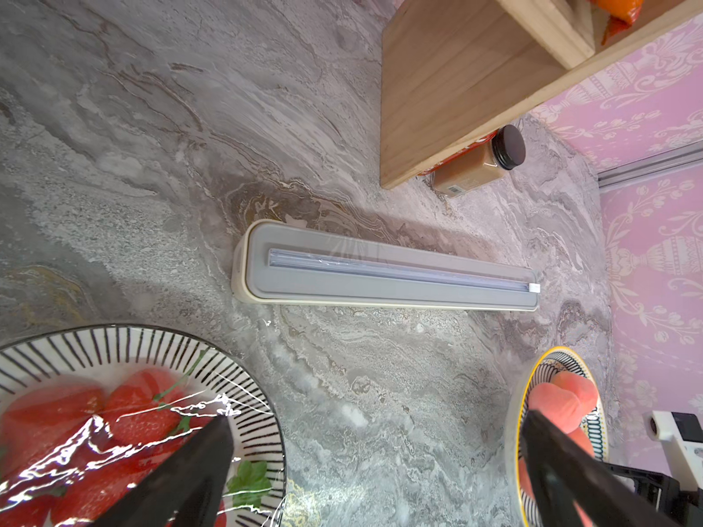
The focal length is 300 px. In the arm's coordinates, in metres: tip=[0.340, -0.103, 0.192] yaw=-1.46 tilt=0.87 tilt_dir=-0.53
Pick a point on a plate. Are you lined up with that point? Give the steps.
Plate: at (101, 354)
Where the gripper would land if lowered straight down: (251, 362)
Error right in the picture ~ -0.090 m
Error up in the picture ~ 0.013 m
Picture right, in the arm's axes = (cos(yaw), sin(yaw)) = (cos(-1.46), sin(-1.46)) = (0.111, -0.994)
Picture up, in the arm's axes = (-sin(yaw), cos(yaw)) = (0.994, 0.111)
Move = error right * picture right + error up * picture up = -0.090 * (0.111, -0.994) + 0.013 * (0.994, 0.111) = (0.003, 0.091) m
New position = tip + move = (0.340, -0.103) + (0.003, 0.091) = (0.343, -0.012) m
Length of the move = sqrt(0.003**2 + 0.091**2) = 0.091 m
Lined up (within 0.02 m)? 0.091 >= 0.02, so no
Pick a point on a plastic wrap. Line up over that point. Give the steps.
Plastic wrap: at (81, 405)
Where the gripper would land if lowered straight down: (251, 362)
Error right in the picture ~ -0.093 m
Error up in the picture ~ -0.010 m
Picture right, in the arm's axes = (cos(yaw), sin(yaw)) = (cos(-1.46), sin(-1.46)) = (0.111, -0.994)
Picture up, in the arm's axes = (-sin(yaw), cos(yaw)) = (0.994, 0.111)
Move = error right * picture right + error up * picture up = -0.093 * (0.111, -0.994) + (-0.010) * (0.994, 0.111) = (-0.020, 0.091) m
New position = tip + move = (0.340, -0.103) + (-0.020, 0.091) = (0.320, -0.012) m
Length of the move = sqrt((-0.020)**2 + 0.091**2) = 0.093 m
Lined up to begin with (within 0.02 m)? 0.093 >= 0.02, so no
